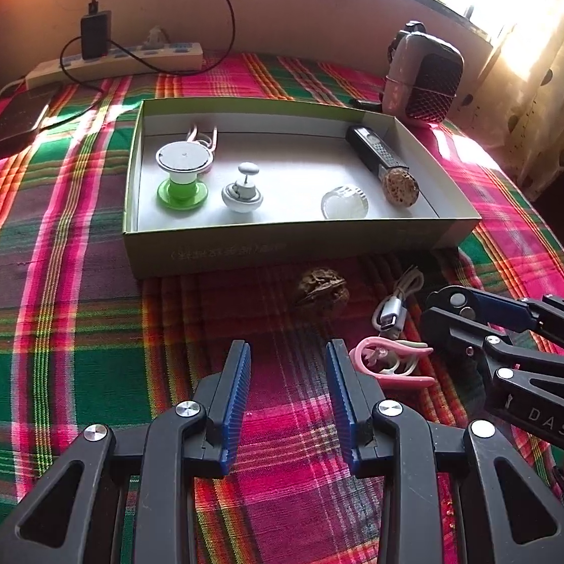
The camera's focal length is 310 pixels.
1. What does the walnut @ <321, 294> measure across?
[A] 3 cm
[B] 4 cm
[A]
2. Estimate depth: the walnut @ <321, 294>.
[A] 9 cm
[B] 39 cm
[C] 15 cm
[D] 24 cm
[C]
